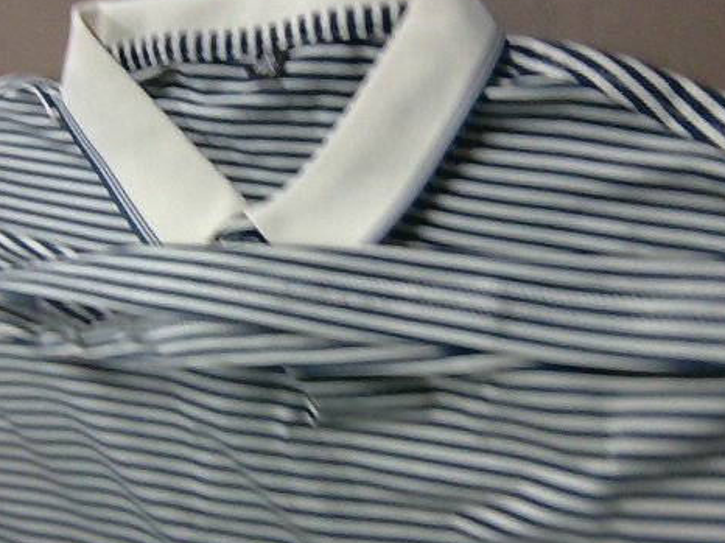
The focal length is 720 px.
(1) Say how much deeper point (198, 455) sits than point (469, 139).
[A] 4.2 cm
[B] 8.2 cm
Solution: A
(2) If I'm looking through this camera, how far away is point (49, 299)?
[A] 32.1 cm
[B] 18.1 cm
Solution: A
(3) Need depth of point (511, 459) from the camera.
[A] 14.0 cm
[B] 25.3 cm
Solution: B
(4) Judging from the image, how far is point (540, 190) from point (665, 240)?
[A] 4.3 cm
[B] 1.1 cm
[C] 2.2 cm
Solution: A
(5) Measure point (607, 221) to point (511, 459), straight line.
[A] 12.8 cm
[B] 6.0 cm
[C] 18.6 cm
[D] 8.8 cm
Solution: D
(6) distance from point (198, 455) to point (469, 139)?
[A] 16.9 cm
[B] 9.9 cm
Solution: A
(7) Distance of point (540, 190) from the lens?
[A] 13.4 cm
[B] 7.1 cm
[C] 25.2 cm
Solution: C
